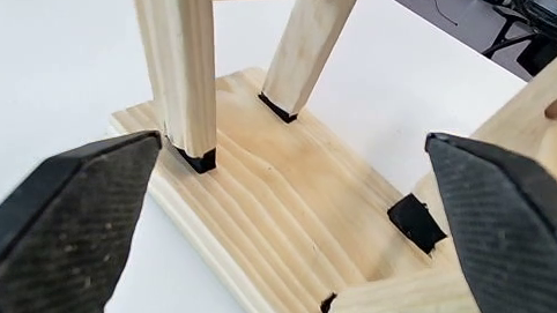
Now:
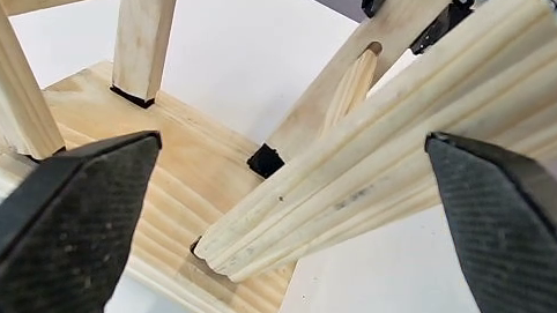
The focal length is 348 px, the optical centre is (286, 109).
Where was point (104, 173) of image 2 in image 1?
on the gripper
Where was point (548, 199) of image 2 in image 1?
on the gripper
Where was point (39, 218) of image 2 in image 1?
on the gripper
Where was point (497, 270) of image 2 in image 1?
on the gripper
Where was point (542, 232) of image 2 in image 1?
on the gripper
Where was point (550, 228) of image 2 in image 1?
on the gripper
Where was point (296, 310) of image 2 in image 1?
out of view
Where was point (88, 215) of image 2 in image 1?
on the gripper
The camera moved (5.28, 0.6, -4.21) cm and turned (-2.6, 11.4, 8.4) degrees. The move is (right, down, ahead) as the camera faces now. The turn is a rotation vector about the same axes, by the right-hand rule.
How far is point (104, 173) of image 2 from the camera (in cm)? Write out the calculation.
Same point in image 1: it moves with the camera, so can't triangulate
Depth ≈ 7.2 cm
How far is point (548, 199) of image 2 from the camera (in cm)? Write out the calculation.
Same point in image 1: it moves with the camera, so can't triangulate
Depth ≈ 5.9 cm
